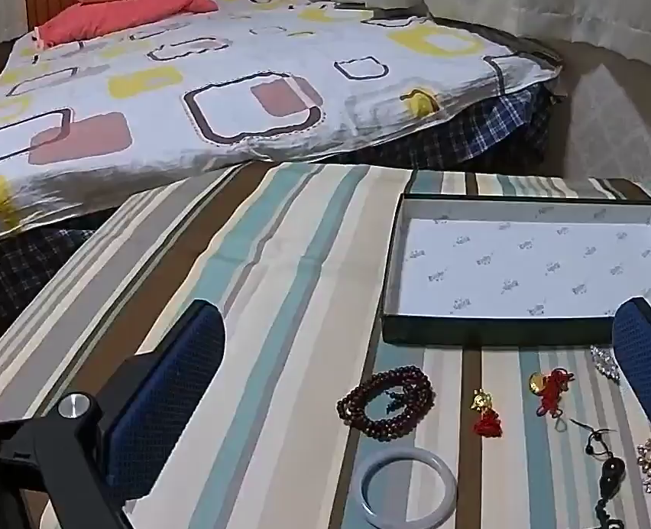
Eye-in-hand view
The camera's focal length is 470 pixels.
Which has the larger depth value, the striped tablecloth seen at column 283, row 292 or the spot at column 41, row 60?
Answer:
The spot at column 41, row 60
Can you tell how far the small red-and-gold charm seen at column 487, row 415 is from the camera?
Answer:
~13.2 in
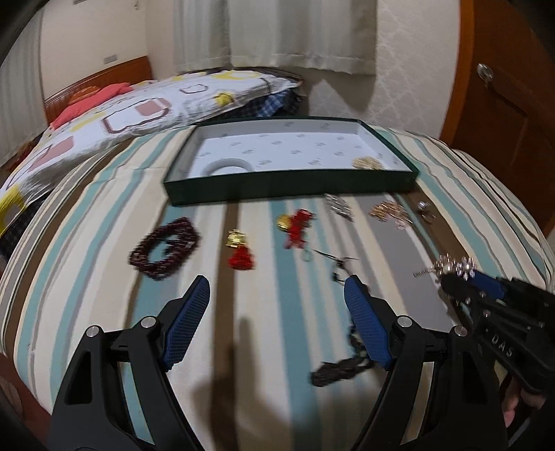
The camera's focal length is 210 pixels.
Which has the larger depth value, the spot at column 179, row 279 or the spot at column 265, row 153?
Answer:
The spot at column 265, row 153
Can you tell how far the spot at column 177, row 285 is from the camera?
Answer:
~6.4 in
